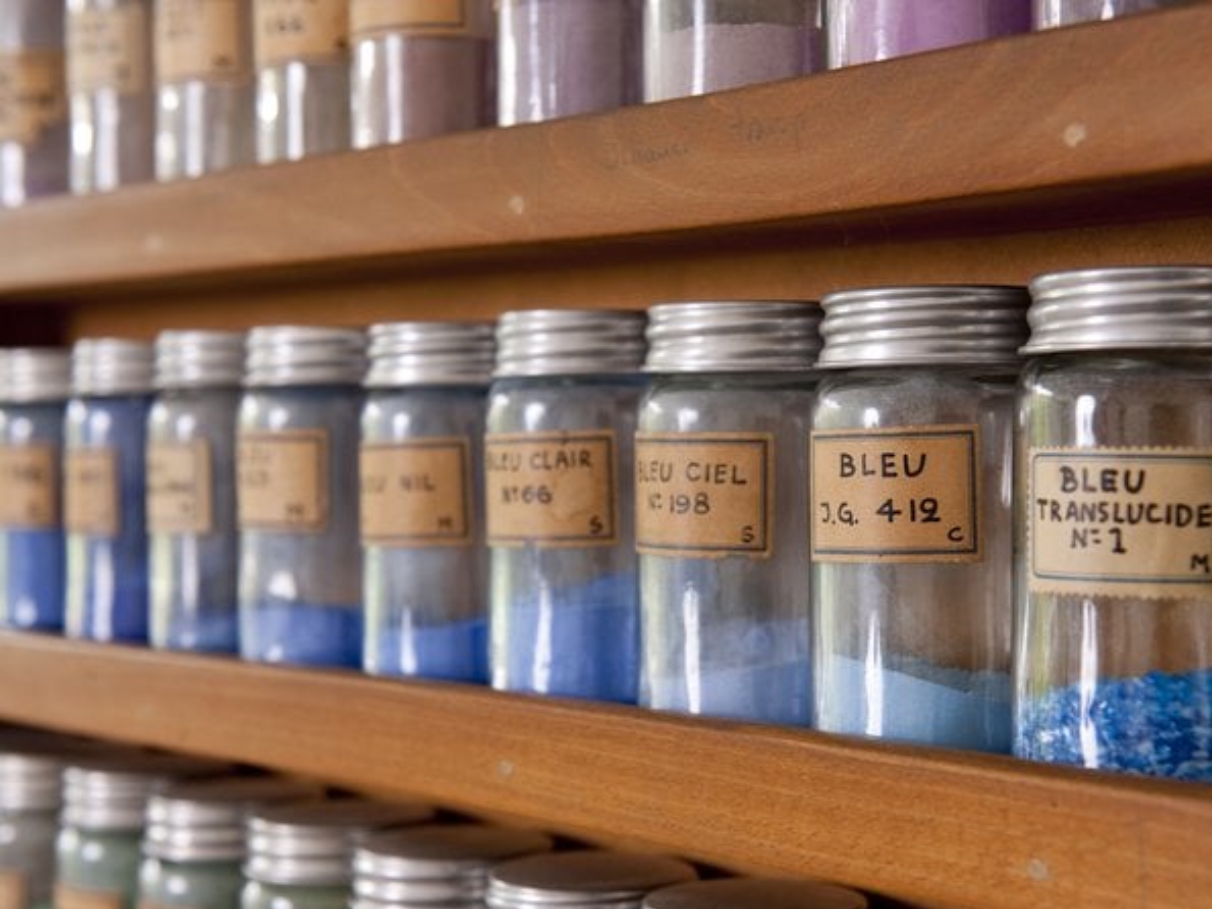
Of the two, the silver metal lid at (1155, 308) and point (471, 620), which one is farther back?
Looking at the silver metal lid at (1155, 308) and point (471, 620), the one further back is point (471, 620).
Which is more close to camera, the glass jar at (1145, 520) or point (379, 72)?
Looking at the glass jar at (1145, 520) and point (379, 72), what sits nearer the lens is the glass jar at (1145, 520).
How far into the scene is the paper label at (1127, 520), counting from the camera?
Relative to the camera, the paper label at (1127, 520) sits at a depth of 0.619 meters.
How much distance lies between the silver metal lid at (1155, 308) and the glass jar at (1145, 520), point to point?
The actual distance between the silver metal lid at (1155, 308) and the glass jar at (1145, 520) is close to 0.046 meters.
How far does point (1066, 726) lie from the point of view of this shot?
The camera sees point (1066, 726) at a depth of 0.641 meters.
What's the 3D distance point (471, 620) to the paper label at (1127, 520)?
Going straight from point (471, 620) to the paper label at (1127, 520) covers 0.246 meters.
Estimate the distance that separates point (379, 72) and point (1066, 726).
Between point (379, 72) and point (1066, 726), the distance is 0.295 meters.
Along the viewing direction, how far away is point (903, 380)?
From the viewpoint of this photo, point (903, 380) is 0.682 meters away.
